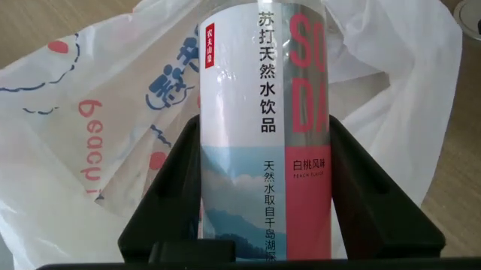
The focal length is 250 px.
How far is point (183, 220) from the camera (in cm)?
7.0
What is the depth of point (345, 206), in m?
0.087
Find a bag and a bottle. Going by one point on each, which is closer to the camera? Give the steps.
Bag: at (94, 117), depth ≈ 19.6 cm
Bottle: at (266, 148), depth ≈ 8.1 cm
Compare the depths: 8.1 < 19.6
Answer: bottle
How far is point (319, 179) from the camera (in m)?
0.089
